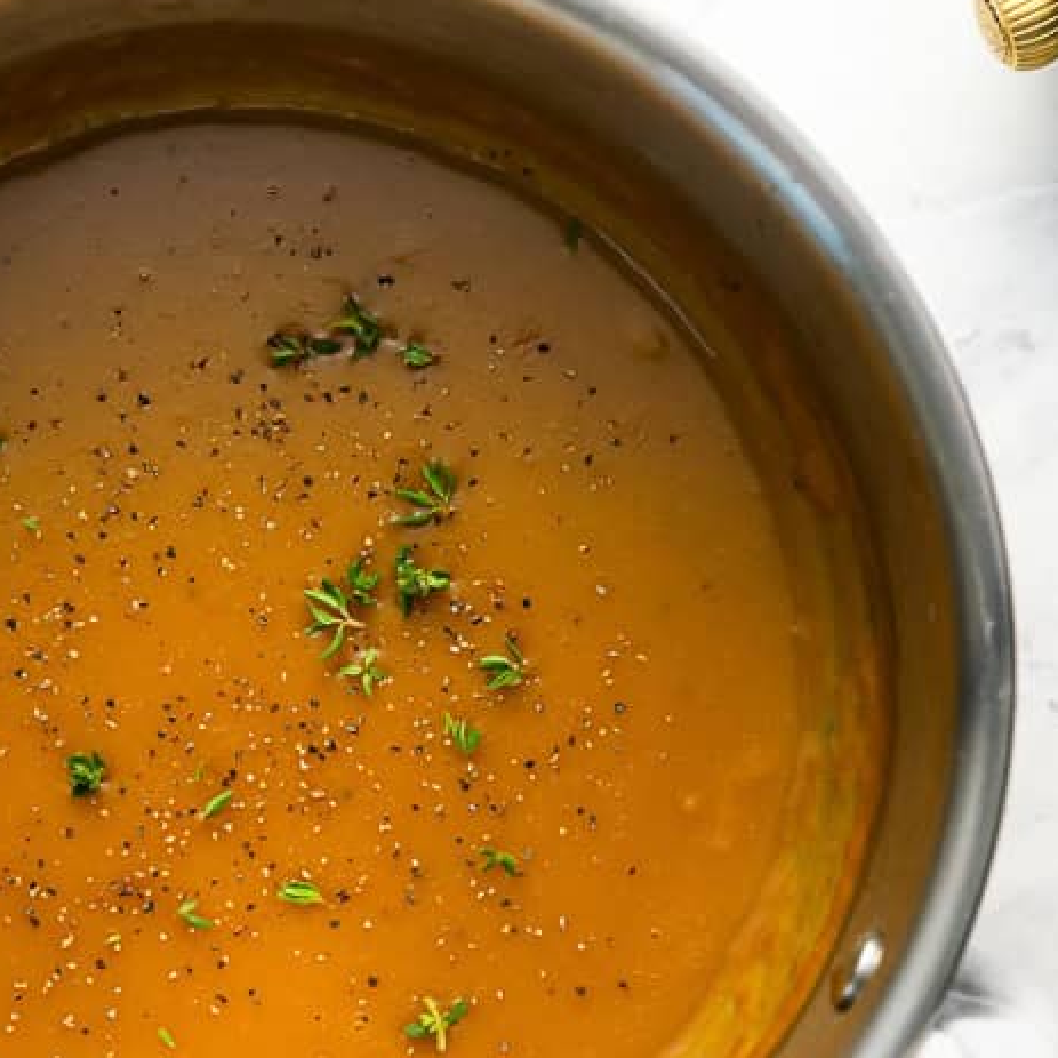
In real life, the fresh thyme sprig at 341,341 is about 2.5 centimeters long.
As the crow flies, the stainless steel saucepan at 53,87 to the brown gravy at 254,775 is 10.4 centimeters.
